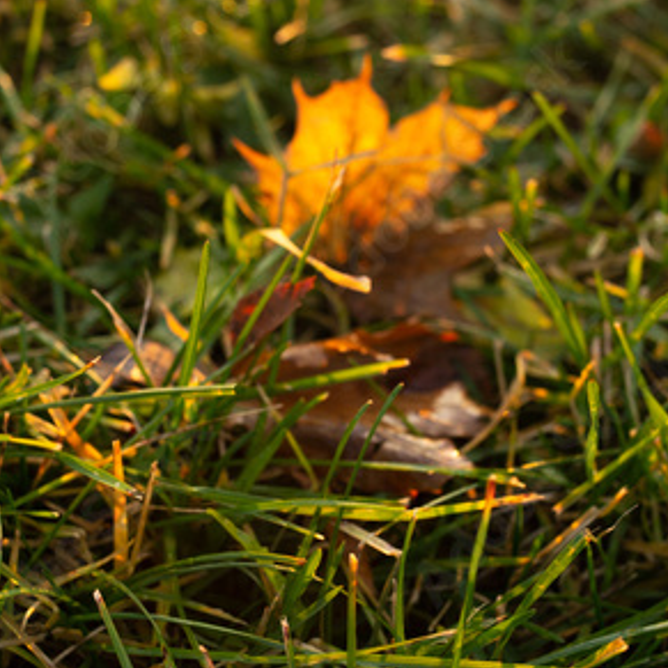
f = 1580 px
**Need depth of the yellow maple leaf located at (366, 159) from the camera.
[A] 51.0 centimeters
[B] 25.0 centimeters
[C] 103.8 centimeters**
[A]

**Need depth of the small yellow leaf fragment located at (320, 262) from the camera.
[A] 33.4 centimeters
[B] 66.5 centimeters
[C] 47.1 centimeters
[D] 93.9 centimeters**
[C]

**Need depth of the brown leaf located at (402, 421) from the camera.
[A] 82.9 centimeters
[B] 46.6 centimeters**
[B]

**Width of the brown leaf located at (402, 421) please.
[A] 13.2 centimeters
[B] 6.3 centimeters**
[B]

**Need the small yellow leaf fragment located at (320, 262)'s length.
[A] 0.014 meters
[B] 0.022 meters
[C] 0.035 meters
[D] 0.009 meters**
[C]

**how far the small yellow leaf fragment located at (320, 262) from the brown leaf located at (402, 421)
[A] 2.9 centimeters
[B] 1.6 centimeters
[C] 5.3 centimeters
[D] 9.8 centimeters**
[C]

